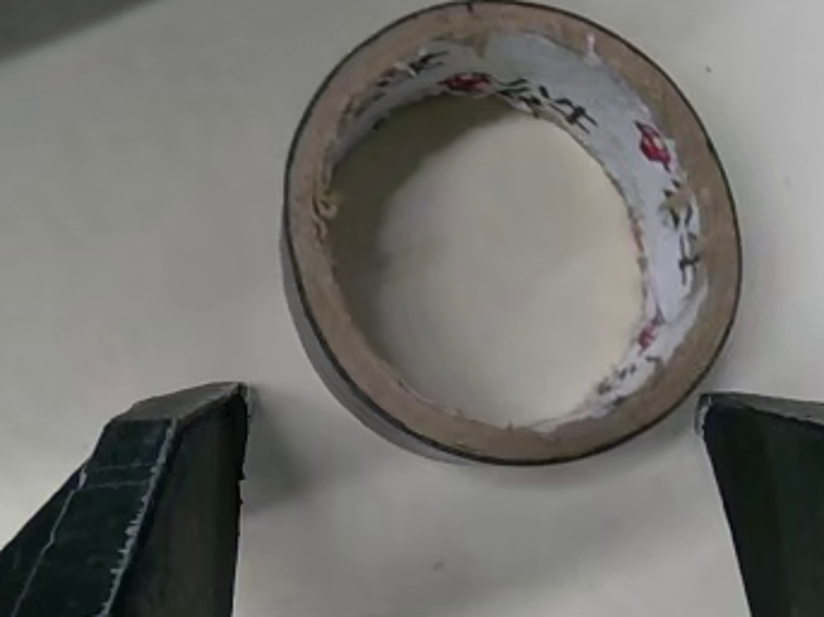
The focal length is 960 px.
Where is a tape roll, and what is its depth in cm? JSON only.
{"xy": [556, 66], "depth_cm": 11.1}
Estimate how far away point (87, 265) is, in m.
0.11
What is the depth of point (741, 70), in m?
0.12
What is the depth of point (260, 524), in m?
0.11
